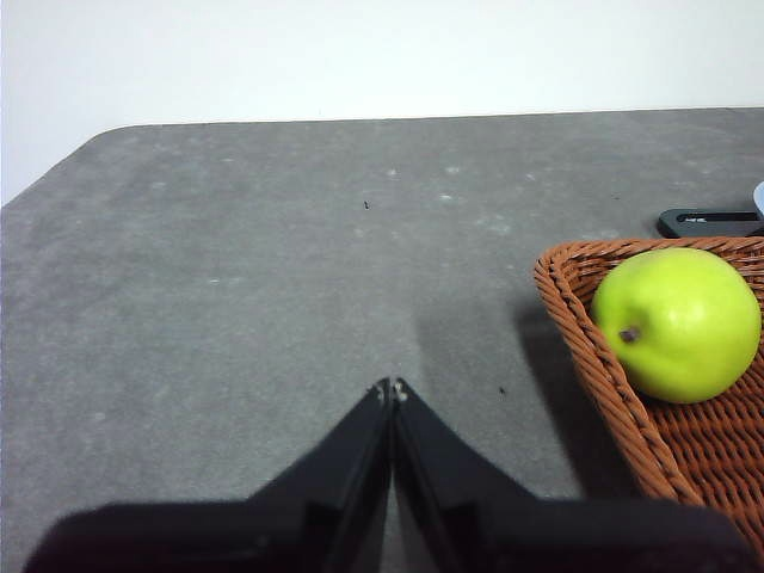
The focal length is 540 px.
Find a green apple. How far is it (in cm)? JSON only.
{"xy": [676, 322], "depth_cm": 23.0}
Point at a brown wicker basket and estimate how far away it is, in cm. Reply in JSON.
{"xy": [620, 394], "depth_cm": 20.5}
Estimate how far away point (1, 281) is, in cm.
40.1
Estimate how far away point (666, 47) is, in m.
0.725
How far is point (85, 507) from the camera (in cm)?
23.9
